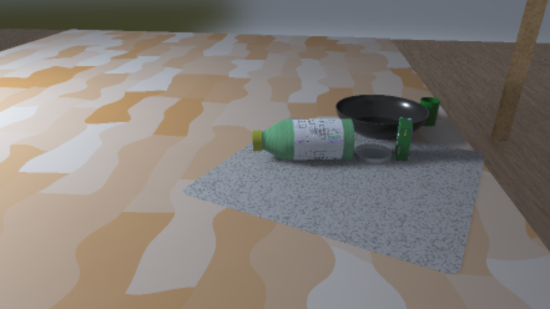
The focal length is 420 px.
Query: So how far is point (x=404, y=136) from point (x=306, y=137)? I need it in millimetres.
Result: Approx. 141 millimetres
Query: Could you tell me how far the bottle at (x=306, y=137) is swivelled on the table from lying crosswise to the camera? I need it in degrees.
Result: Approx. 3 degrees
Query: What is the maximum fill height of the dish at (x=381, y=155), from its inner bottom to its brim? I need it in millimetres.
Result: Approx. 7 millimetres
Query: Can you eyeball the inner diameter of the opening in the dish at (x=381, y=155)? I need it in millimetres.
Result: Approx. 52 millimetres
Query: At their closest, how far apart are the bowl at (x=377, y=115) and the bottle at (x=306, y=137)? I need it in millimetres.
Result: Approx. 31 millimetres
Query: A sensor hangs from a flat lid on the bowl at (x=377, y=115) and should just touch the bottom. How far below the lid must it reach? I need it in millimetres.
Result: Approx. 33 millimetres
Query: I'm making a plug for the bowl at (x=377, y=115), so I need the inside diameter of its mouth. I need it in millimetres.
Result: Approx. 149 millimetres
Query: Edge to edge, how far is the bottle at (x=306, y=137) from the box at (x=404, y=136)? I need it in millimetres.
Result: Approx. 66 millimetres
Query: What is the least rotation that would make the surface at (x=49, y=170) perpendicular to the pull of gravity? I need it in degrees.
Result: Approx. 0 degrees
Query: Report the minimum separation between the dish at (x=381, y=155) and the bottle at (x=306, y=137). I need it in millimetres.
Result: Approx. 9 millimetres
